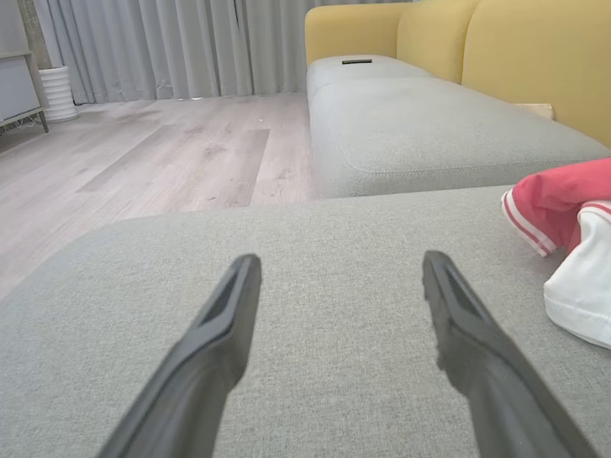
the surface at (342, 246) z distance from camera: 15.5 inches
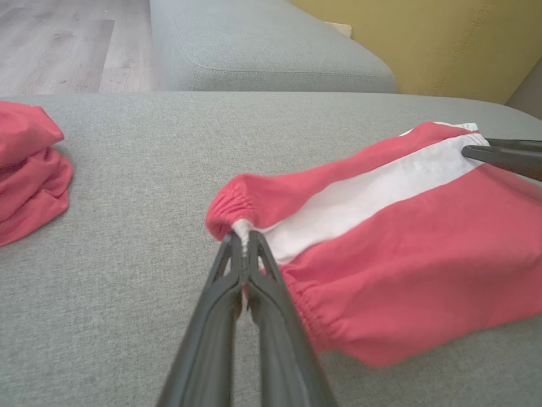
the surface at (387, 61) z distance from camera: 32.6 inches
